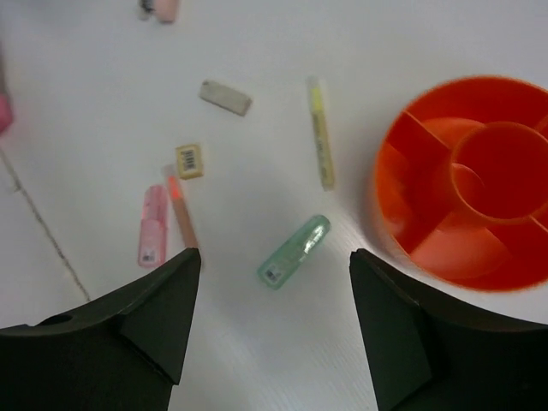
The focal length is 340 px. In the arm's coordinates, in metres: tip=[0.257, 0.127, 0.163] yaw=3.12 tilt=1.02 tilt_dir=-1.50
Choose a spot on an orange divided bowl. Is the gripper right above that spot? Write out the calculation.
Orange divided bowl: at (461, 167)
Going straight down, the gripper lands at: (302, 260)
Error right in the image ≈ 0.139 m
Error up in the image ≈ 0.078 m
Image right, in the arm's axes = (cos(yaw), sin(yaw)) = (cos(3.12), sin(3.12)) = (-1.000, 0.022)
Image up, in the arm's axes = (-sin(yaw), cos(yaw)) = (-0.022, -1.000)
Move = error right * image right + error up * image up = 0.139 * (-1.000, 0.022) + 0.078 * (-0.022, -1.000) = (-0.141, -0.075) m
Target = tip + move = (0.257, 0.127) + (-0.141, -0.075) = (0.116, 0.052) m
Distance to move = sqrt((-0.141)^2 + (-0.075)^2) = 0.160 m
Lined up (within 0.02 m)? 0.160 >= 0.02, so no
